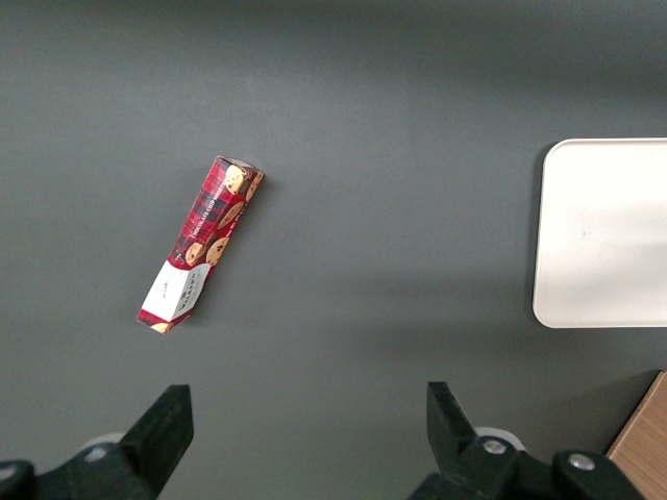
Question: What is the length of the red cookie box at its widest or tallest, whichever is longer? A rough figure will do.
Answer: 228 mm

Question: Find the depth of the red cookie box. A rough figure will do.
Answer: 467 mm

